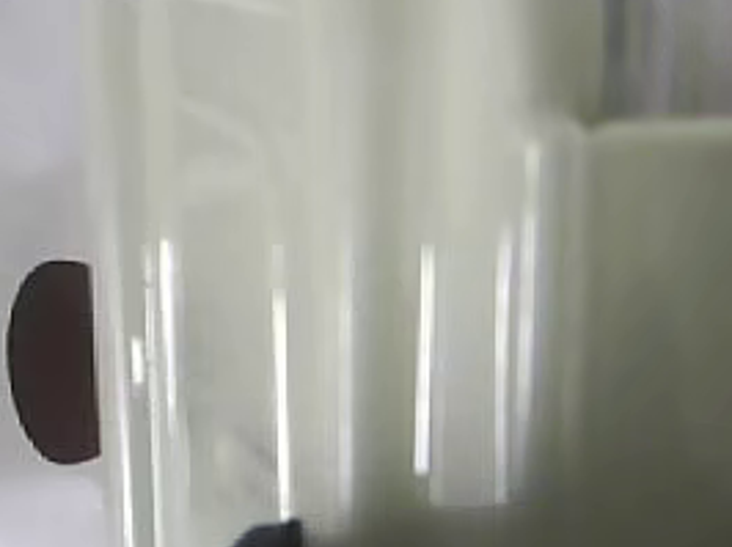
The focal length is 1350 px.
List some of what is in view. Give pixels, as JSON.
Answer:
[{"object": "lunch box", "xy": [485, 50]}]

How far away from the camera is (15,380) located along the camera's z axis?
1.196ft

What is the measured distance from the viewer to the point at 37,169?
1.213ft

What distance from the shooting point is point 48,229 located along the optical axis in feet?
1.21

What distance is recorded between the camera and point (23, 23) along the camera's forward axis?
38.1cm

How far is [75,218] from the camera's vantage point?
1.224ft

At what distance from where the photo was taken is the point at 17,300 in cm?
36.4

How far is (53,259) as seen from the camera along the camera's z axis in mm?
369
